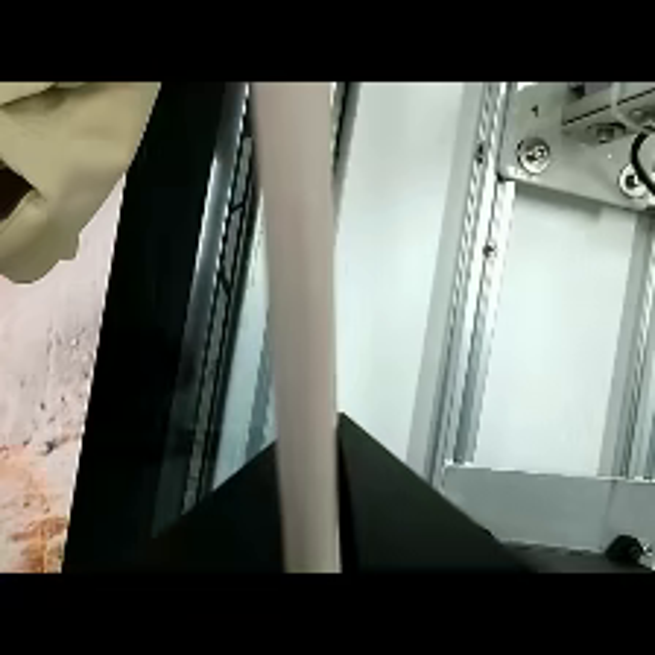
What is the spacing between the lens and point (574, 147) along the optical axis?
382 millimetres

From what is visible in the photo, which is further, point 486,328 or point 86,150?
point 486,328

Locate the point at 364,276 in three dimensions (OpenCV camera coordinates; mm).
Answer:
(30, -32, 364)

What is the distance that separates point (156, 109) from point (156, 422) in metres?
0.149

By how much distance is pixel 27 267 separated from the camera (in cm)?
29.7

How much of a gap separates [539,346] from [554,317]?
0.019 metres

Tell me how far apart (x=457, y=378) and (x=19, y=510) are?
0.228 m

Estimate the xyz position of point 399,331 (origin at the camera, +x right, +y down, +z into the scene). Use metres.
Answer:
(0.049, -0.003, 0.372)

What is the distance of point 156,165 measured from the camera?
0.332m

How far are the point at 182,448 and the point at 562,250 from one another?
236 mm

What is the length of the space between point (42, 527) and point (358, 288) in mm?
192

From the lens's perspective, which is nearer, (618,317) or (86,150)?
(86,150)

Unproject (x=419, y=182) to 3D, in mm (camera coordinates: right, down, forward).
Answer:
(59, -82, 370)

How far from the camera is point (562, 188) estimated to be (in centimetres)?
38.4

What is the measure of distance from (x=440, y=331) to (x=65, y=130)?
211 mm

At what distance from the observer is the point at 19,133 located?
264 mm

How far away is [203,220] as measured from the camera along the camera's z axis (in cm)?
34.0

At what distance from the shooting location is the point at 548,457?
40.2 cm

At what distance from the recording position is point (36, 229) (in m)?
0.271

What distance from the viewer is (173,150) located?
0.334 m
